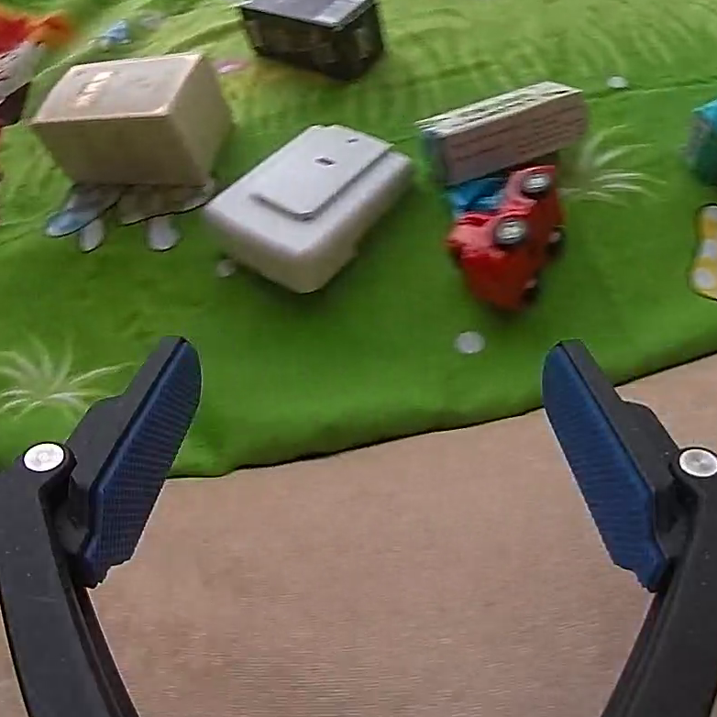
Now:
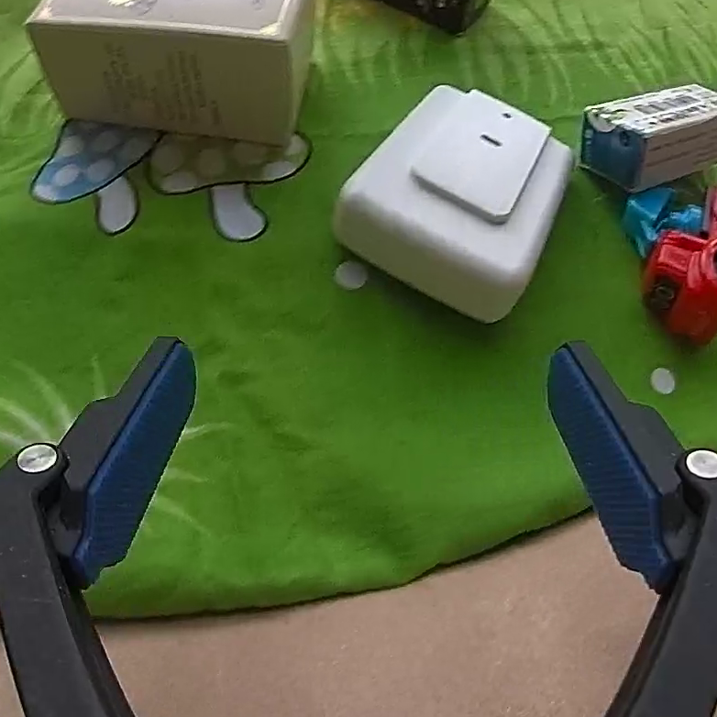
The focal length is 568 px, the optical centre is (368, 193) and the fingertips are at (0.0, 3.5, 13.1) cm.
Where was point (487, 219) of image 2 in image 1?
[298, 218]
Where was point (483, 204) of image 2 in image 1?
[295, 208]
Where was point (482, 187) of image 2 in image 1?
[300, 196]
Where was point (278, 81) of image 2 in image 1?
[175, 143]
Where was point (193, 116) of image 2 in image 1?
[141, 173]
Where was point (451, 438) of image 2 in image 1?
[267, 374]
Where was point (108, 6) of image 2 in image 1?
[74, 108]
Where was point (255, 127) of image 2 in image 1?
[177, 175]
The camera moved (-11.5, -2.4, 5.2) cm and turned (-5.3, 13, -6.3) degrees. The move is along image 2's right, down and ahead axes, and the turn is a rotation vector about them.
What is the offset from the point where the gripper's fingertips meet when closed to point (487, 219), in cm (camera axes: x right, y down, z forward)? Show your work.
Same point in image 1: (298, 218)
Lens distortion: small
With the camera's turn undone = (298, 218) rotated by (5.3, -13, 6.3) degrees = (161, 150)
Shift in x = 161 − 487 = -326 px
Pixels from centre = 161 − 368 = -207 px
Depth = (focal length × move right − pixels from centre × move ahead) ÷ shift = (568 × (-11.5) − (-207) × 5.2) ÷ (-326) = (-6532 − (-1076.4)) ÷ (-326) = -5455.6 ÷ (-326) = 16.7 cm
Right of the camera = (x − centre x) × depth ÷ focal length = (487 − 368) × 16.7 ÷ 568 = 3.5 cm
Down from the camera = (y − centre y) × depth ÷ focal length = (219 − 193) × 16.7 ÷ 568 = 0.8 cm
Offset = (right, down, depth) − fingertips = (3.5, 0.8, 16.7) − (0.0, 3.5, 13.1) = (3.5, -2.7, 3.6) cm
If I closed now, would that point be between the fingertips? no
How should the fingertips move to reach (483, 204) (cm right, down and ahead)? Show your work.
Same point in image 1: (295, 208)
Lens distortion: small
With the camera's turn undone = (295, 208) rotated by (5.3, -13, 6.3) degrees = (159, 139)
Shift in x = 159 − 483 = -324 px
Pixels from centre = 159 − 368 = -209 px
Depth = (focal length × move right − pixels from centre × move ahead) ÷ shift = (568 × (-11.5) − (-209) × 5.2) ÷ (-324) = (-6532 − (-1086.8)) ÷ (-324) = -5445.2 ÷ (-324) = 16.8 cm
Right of the camera = (x − centre x) × depth ÷ focal length = (483 − 368) × 16.8 ÷ 568 = 3.4 cm
Down from the camera = (y − centre y) × depth ÷ focal length = (204 − 193) × 16.8 ÷ 568 = 0.3 cm
Offset = (right, down, depth) − fingertips = (3.4, 0.3, 16.8) − (0.0, 3.5, 13.1) = (3.4, -3.2, 3.7) cm
If I closed now, would that point be between the fingertips? no
